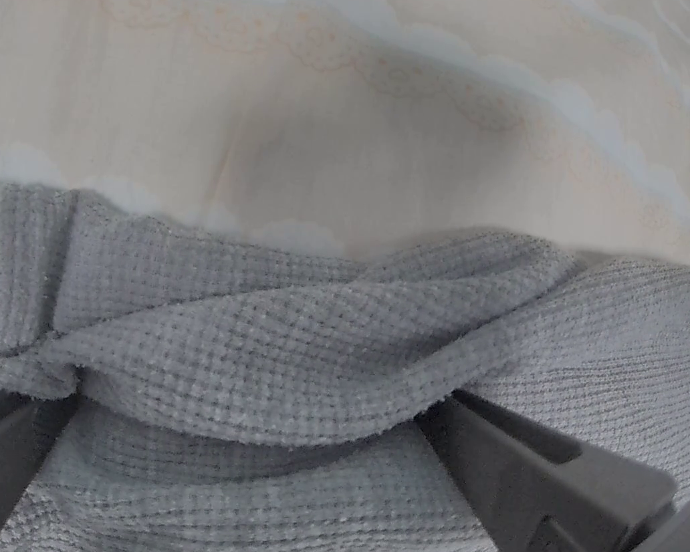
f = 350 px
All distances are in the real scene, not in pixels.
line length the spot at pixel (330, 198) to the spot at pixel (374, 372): 1.7 inches
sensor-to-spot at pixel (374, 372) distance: 3.0 inches
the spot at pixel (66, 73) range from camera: 2.4 inches
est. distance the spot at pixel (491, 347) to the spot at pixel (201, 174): 3.1 inches
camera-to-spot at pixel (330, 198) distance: 3.5 inches
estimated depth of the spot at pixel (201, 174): 3.1 inches
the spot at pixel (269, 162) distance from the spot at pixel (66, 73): 2.4 inches
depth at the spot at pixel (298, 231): 3.4 inches
